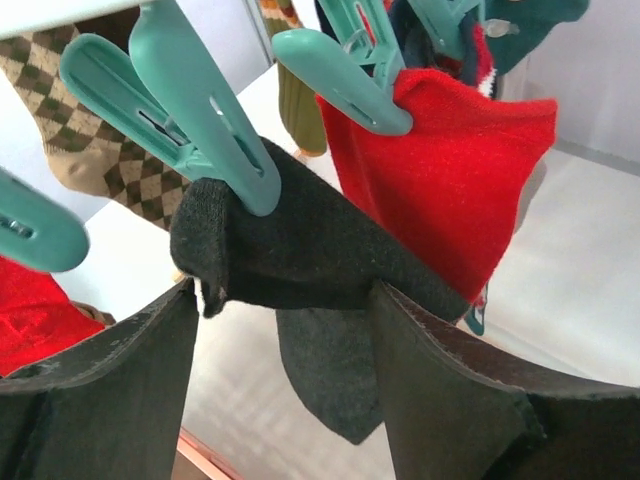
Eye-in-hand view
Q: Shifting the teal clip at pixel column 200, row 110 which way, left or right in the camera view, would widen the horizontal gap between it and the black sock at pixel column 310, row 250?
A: left
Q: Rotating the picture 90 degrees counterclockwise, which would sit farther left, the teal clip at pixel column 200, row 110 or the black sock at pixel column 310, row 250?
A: the teal clip
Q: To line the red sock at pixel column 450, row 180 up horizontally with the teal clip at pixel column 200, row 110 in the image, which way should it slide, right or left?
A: left
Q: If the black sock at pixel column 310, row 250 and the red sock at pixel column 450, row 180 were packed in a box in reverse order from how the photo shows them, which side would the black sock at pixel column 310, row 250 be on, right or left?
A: right
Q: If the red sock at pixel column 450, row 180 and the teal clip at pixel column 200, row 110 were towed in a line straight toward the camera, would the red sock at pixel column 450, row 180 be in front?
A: no
